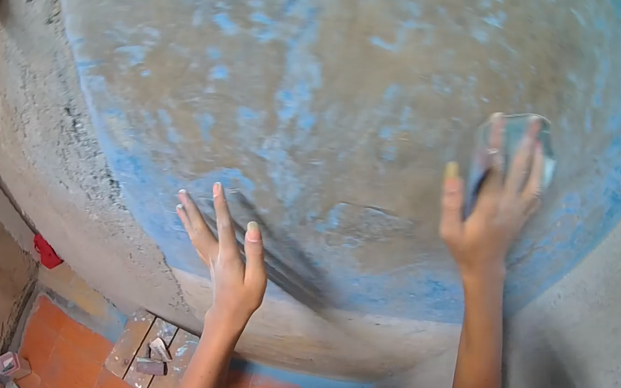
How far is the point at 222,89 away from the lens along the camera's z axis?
9.52 inches

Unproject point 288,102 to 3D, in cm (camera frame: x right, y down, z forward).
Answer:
(-1.9, -8.1, 24.5)

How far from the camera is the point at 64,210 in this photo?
0.507 metres

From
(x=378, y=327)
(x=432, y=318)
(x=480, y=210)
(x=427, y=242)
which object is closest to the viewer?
(x=480, y=210)

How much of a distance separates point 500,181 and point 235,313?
0.322m

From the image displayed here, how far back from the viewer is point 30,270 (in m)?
1.264

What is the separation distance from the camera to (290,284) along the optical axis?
0.496 metres

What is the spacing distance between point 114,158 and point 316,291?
405mm

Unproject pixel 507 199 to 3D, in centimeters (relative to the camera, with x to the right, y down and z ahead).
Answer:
(19.2, 0.5, 22.9)

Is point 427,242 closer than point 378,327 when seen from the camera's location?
Yes

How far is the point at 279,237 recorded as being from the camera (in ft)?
1.297

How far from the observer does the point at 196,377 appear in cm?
29.0

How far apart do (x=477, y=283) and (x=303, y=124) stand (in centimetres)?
25.4

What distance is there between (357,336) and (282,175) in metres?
0.529

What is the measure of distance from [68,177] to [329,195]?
1.601ft

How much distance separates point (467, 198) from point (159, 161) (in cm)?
35.6

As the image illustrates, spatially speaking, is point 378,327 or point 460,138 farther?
point 378,327

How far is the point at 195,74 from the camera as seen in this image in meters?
0.232

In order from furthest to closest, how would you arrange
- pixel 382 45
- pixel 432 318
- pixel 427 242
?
pixel 432 318 → pixel 427 242 → pixel 382 45

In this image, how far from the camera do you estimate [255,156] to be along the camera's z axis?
0.972 feet

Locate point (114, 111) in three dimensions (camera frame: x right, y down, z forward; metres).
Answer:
(-0.237, -0.102, 0.276)

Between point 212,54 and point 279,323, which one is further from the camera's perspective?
point 279,323

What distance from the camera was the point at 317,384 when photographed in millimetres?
1160
